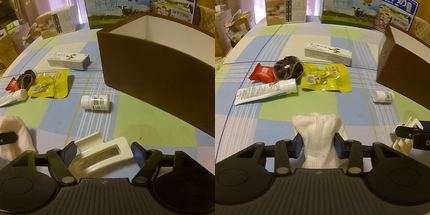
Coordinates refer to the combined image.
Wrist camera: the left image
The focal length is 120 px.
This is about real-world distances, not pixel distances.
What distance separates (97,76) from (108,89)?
0.163 ft

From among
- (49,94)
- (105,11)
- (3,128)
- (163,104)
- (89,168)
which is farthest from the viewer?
(105,11)

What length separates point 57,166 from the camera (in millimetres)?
68

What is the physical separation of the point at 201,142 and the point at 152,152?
152 millimetres

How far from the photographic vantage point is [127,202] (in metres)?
0.040

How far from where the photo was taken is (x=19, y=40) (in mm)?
853

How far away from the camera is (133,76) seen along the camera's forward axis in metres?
0.198

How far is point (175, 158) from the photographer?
73 millimetres

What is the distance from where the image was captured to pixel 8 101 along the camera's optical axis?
24.8cm

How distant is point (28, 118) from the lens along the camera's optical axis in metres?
0.230

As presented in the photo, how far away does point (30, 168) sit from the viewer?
0.191 feet

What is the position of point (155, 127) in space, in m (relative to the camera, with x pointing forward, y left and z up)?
(0.196, -0.081, -0.033)

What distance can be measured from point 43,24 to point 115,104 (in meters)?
0.553

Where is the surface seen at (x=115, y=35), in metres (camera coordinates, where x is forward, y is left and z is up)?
(0.155, -0.011, 0.104)

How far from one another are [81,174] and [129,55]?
0.557 feet

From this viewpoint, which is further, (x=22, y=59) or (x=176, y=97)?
(x=22, y=59)

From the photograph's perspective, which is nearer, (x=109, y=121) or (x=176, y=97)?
(x=176, y=97)
